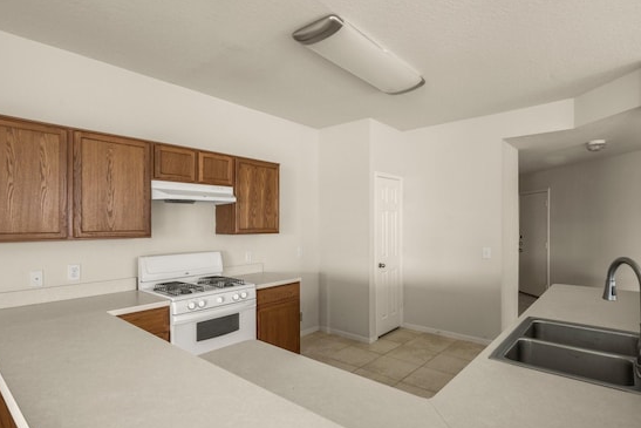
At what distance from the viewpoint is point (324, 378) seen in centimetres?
123

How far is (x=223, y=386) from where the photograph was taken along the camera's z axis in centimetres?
92

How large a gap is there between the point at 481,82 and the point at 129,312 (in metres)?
3.33

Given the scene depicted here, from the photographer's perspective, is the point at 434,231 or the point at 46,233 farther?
the point at 434,231

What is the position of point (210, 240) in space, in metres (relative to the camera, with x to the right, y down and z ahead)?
(-1.09, 0.27, 3.57)

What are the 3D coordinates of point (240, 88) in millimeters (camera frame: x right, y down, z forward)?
(-736, -1155, 3378)

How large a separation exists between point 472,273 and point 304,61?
3050 mm

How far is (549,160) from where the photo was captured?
17.3ft

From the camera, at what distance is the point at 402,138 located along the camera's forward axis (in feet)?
15.8

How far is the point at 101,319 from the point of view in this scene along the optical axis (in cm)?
158

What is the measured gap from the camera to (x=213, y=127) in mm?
3617

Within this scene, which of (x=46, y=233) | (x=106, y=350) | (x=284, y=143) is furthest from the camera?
(x=284, y=143)

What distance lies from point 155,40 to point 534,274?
6901mm

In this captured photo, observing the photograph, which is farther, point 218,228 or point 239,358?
point 218,228

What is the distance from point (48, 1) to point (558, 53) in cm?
332

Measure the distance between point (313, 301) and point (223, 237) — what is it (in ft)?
5.16

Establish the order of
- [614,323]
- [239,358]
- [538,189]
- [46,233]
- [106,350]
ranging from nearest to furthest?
[106,350] < [239,358] < [614,323] < [46,233] < [538,189]

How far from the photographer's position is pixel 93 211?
2.48 metres

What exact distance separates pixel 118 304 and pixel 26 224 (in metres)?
0.73

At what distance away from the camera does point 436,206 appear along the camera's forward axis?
4.56m

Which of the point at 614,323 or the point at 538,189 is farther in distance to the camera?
the point at 538,189

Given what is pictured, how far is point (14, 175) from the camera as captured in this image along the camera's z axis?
216 centimetres

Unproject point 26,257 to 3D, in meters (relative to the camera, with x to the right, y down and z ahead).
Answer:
(-1.99, 0.30, 2.44)
